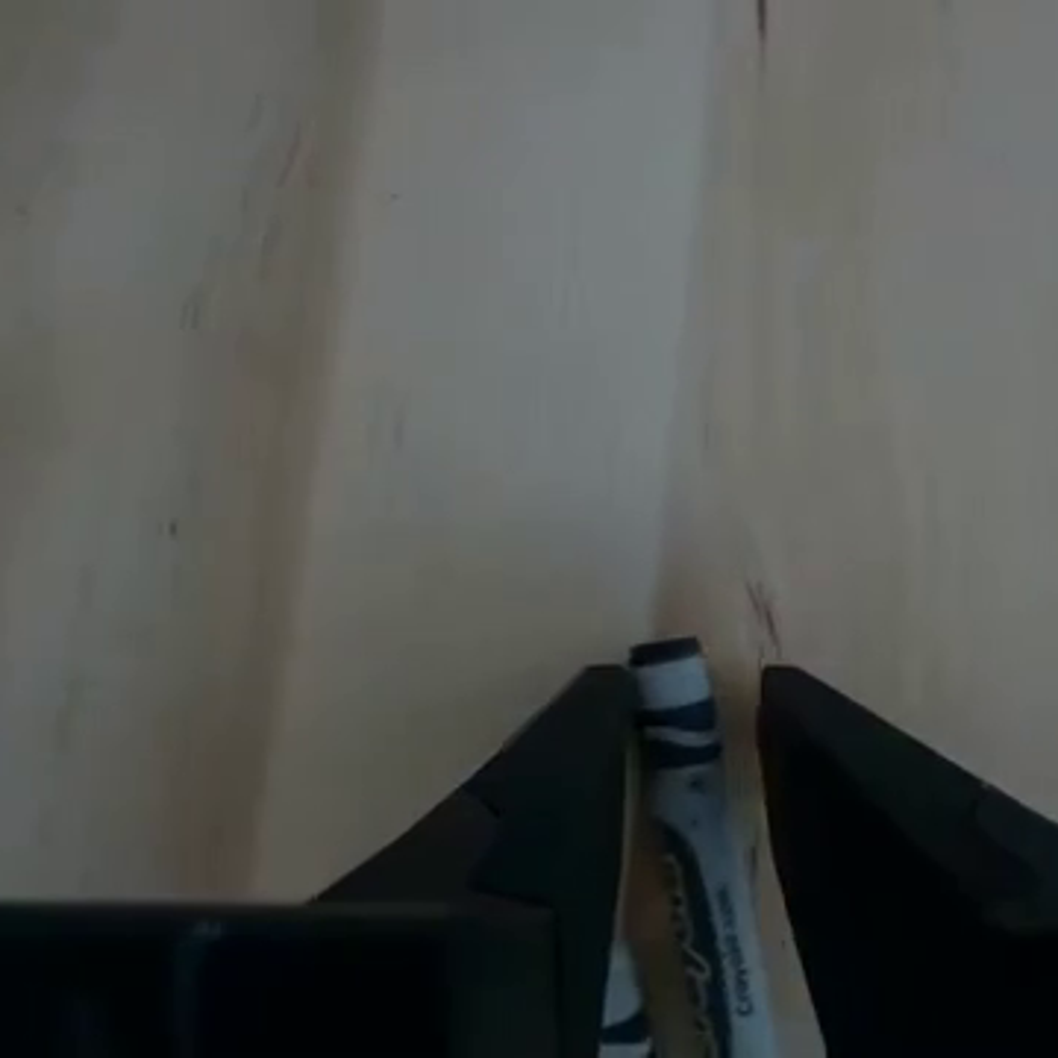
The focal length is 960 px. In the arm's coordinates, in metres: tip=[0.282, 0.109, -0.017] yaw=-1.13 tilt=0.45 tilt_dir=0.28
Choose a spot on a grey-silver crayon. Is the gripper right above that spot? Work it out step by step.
Grey-silver crayon: pixel (680, 771)
Going straight down, the gripper lands at: (698, 697)
Offset right in the image: about -0.004 m
Offset up in the image: about -0.007 m
Image right, in the arm's axes = (cos(yaw), sin(yaw)) = (cos(-1.13), sin(-1.13)) = (0.427, -0.904)
Image up, in the arm's axes = (-sin(yaw), cos(yaw)) = (0.904, 0.427)
Move = offset right * image right + offset up * image up = -0.004 * (0.427, -0.904) + (-0.007) * (0.904, 0.427) = (-0.008, 0.001) m
New position = tip + move = (0.282, 0.109) + (-0.008, 0.001) = (0.274, 0.110) m
Distance to move = sqrt((-0.008)^2 + 0.001^2) = 0.008 m
Lined up (within 0.02 m)? 0.008 < 0.02, so yes
